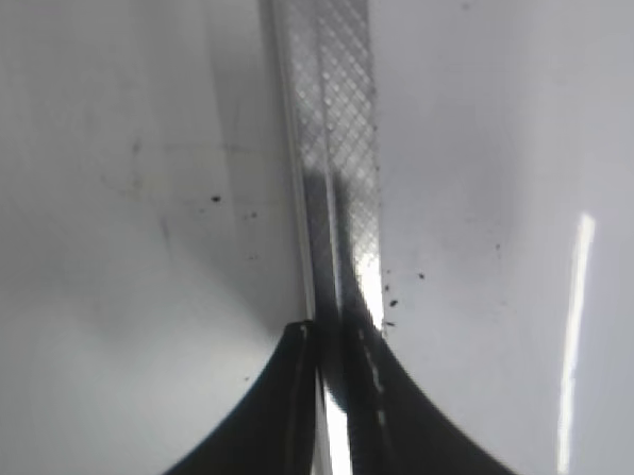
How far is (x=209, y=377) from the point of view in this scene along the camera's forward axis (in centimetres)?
13.7

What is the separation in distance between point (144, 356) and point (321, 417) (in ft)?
0.153

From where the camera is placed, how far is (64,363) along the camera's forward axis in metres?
0.129

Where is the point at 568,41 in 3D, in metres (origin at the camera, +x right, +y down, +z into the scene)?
(0.060, -0.047, 0.126)

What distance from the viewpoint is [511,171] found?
132mm

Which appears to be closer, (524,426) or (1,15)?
(1,15)

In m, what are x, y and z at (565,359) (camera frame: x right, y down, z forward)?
(0.072, 0.036, 0.155)

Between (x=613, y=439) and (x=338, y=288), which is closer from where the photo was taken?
(x=338, y=288)

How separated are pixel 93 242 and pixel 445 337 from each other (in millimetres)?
93

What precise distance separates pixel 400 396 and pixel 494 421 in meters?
0.084

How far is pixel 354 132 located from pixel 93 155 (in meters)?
0.057

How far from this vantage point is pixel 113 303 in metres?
0.126

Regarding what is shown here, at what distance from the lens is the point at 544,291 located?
14.6 cm

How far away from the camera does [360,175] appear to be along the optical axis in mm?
114

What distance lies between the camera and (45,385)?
0.426ft

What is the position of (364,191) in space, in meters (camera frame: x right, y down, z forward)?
(0.010, -0.010, 0.116)

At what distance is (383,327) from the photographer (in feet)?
0.440

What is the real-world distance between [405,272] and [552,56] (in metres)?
0.063

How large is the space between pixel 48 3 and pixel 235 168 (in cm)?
4.8

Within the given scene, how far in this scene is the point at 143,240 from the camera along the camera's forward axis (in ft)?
0.399

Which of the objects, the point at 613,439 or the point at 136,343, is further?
the point at 613,439
